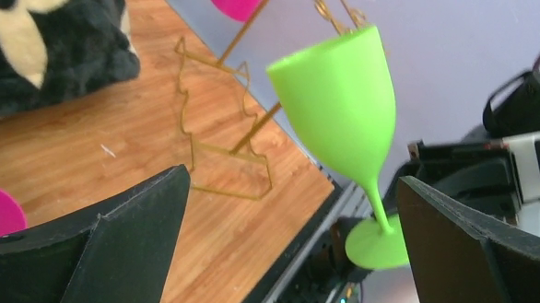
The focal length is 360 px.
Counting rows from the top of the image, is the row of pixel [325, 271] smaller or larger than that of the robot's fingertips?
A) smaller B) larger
B
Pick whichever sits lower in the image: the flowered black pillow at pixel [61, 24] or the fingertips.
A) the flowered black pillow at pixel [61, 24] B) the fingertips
B
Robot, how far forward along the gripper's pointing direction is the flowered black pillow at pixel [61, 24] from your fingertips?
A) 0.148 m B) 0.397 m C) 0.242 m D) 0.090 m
C
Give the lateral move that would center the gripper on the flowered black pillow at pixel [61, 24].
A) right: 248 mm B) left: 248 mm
B
